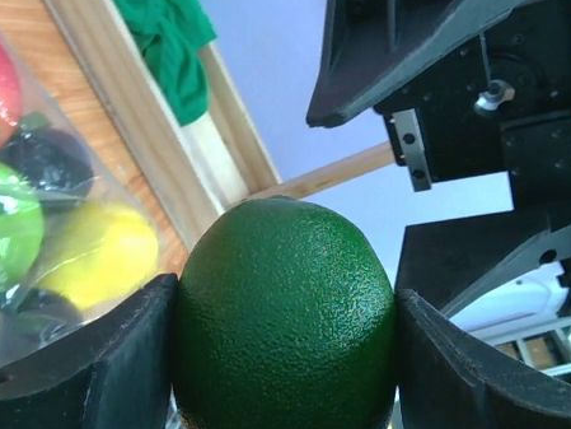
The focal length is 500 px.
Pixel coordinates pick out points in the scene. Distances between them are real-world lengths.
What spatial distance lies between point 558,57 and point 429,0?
2.49 inches

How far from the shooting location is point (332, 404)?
0.11 metres

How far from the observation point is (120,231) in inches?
13.02

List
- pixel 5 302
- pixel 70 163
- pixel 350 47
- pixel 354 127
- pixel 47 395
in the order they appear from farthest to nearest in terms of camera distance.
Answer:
pixel 354 127 > pixel 70 163 > pixel 5 302 > pixel 350 47 > pixel 47 395

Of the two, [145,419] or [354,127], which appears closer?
[145,419]

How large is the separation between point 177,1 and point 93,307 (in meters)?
0.44

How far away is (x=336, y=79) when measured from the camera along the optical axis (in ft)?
0.52

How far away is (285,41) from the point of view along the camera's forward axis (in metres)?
0.75

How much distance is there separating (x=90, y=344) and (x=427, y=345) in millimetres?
69

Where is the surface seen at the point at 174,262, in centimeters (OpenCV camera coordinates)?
(-11.1, 4.9, 49.8)

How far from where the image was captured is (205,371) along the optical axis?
0.11 m

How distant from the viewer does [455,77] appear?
0.20 m

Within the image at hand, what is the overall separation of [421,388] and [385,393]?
11 mm

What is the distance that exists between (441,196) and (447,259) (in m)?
0.61

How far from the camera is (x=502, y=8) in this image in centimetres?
15.6

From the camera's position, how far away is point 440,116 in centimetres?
22.5

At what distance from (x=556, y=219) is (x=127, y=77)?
0.39 m

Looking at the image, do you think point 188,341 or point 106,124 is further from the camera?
point 106,124

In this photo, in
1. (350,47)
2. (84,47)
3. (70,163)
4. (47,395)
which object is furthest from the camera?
(84,47)

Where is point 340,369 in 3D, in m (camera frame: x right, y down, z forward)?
(0.012, 0.035, 0.109)

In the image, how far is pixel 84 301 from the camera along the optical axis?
0.989ft

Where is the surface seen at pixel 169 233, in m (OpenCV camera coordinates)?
(-0.118, 0.020, 0.508)

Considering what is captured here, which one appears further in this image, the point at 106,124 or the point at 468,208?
the point at 468,208
